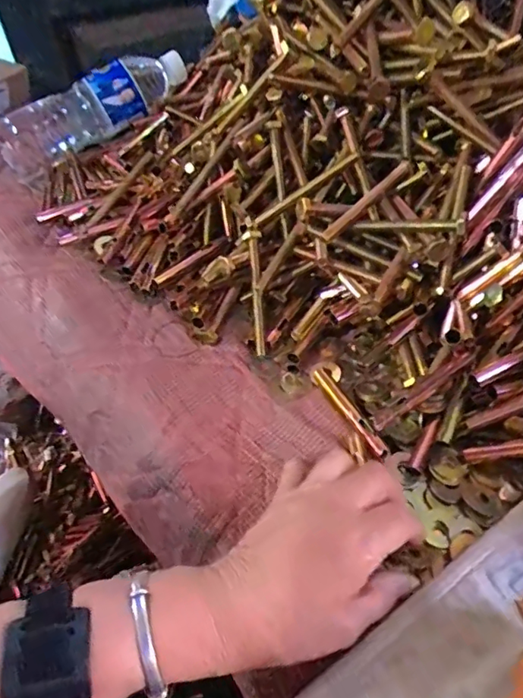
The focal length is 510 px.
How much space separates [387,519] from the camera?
277 millimetres

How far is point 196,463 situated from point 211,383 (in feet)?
0.235

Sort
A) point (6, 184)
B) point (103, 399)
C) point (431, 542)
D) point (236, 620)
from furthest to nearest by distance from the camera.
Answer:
1. point (6, 184)
2. point (103, 399)
3. point (431, 542)
4. point (236, 620)

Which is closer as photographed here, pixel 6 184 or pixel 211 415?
pixel 211 415

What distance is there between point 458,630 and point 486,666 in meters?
0.020

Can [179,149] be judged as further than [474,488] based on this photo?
Yes

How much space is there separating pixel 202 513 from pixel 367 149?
1.050ft

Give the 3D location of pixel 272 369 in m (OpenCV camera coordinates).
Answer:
(0.009, 0.017, 0.414)

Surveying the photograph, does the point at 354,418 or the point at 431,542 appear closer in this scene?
the point at 431,542

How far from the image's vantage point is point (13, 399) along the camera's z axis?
2.561 feet

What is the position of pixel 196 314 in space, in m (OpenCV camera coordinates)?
(-0.054, -0.029, 0.431)

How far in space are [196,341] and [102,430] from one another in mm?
101

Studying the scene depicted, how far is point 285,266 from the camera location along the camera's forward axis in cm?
43.9

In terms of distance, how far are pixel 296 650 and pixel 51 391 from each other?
0.981ft

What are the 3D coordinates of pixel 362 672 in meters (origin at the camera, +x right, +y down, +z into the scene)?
(0.051, 0.164, 0.256)

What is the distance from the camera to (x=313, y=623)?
0.247 metres

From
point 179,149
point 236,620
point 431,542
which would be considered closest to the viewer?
point 236,620

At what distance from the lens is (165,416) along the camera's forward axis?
38.1cm

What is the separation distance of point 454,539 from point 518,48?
388 millimetres

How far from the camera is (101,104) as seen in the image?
55.9 cm

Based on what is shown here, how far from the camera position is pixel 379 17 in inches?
16.21

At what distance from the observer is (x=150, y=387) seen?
400 mm

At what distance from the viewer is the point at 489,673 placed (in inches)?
9.86
